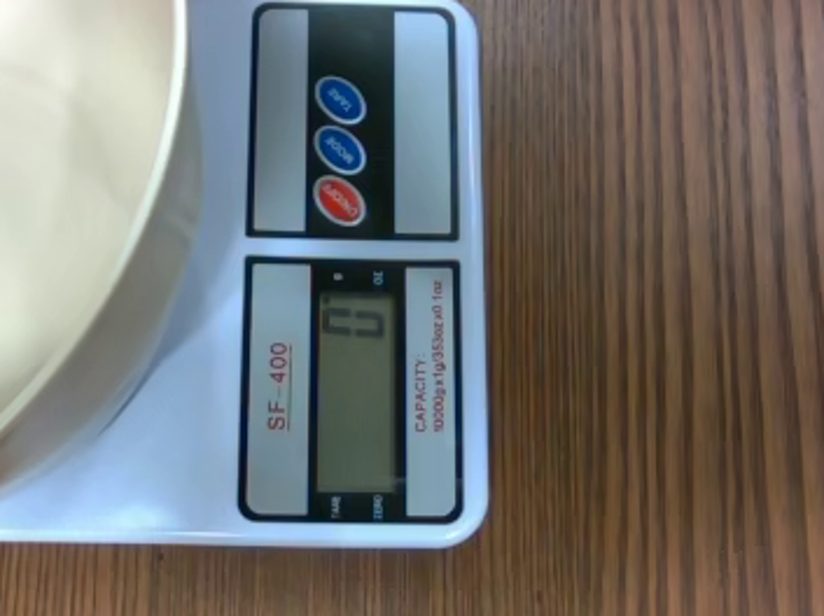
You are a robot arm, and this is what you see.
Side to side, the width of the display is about 19 millimeters.
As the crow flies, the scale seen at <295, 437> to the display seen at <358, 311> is 36 millimeters.
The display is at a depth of 196 millimeters.
